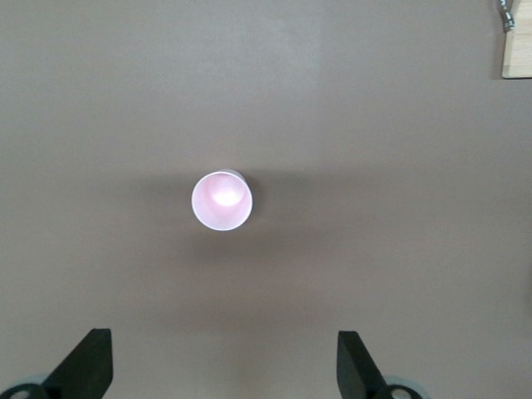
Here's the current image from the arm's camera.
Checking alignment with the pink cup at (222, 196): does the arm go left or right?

From what I can see, left.

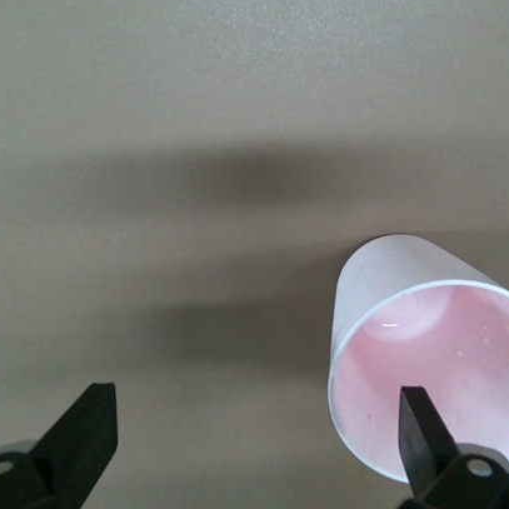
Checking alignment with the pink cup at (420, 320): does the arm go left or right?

From what I can see, right.

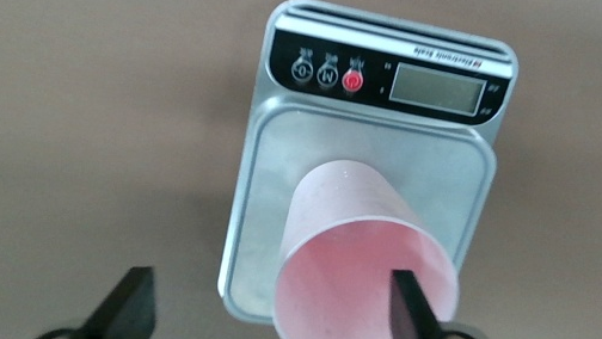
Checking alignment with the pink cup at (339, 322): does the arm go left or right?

From what I can see, right.

